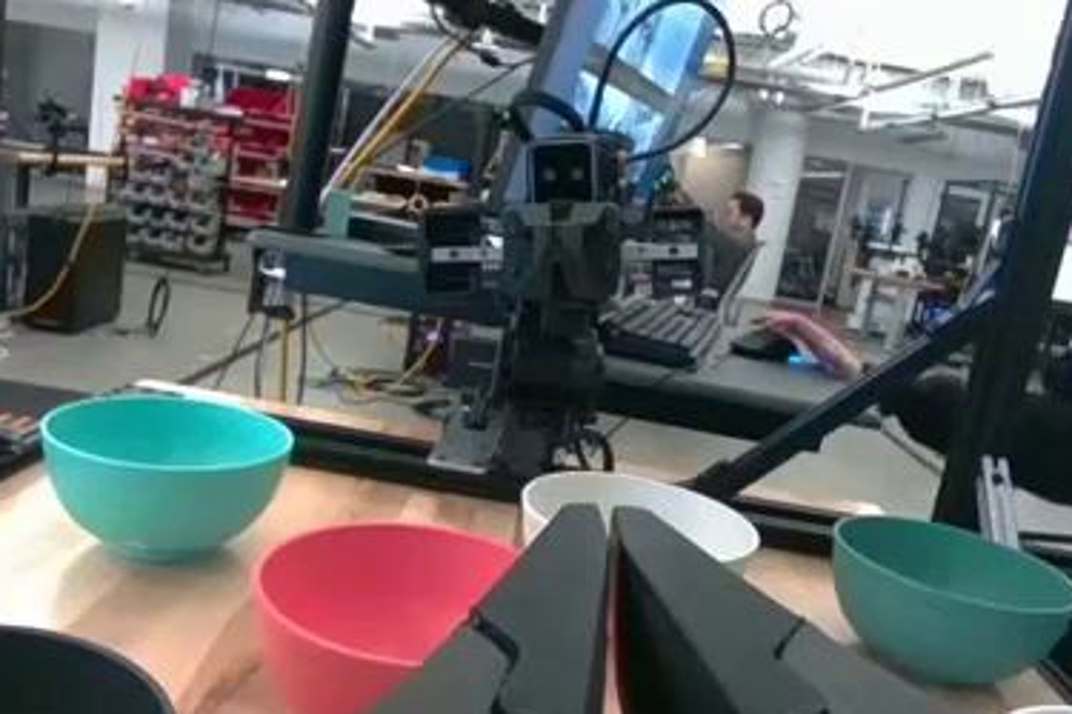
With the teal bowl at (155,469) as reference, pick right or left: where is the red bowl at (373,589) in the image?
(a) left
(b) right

b

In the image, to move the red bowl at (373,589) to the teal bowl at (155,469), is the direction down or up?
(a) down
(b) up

b

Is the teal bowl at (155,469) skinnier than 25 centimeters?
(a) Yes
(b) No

a

